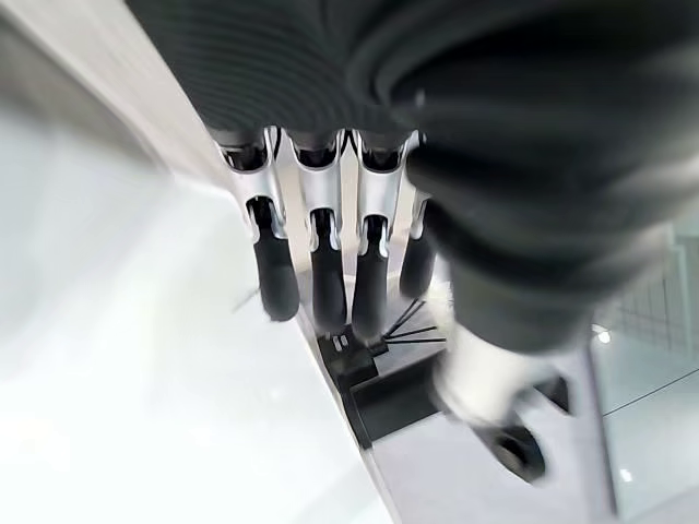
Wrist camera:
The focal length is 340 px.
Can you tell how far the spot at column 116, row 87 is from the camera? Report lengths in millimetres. 171 mm
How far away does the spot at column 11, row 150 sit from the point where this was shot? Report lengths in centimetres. 13.5 cm
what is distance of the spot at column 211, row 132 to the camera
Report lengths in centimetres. 9.2 cm
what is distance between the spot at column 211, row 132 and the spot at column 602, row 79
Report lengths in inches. 3.4 in
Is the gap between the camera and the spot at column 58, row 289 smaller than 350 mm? Yes
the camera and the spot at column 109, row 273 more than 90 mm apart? Yes
